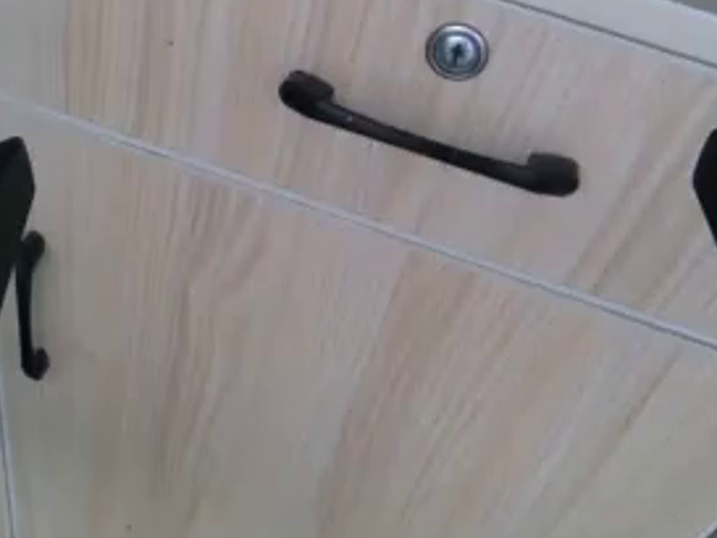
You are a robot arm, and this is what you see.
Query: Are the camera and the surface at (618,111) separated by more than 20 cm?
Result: Yes.
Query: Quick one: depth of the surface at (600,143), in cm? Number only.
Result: 34.0
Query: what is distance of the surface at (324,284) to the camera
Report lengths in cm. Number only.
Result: 42.8
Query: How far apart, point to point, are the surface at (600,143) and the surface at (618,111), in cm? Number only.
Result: 1.6
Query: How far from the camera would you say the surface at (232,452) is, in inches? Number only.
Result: 21.9
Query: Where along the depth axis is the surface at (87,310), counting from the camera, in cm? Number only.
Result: 48.5
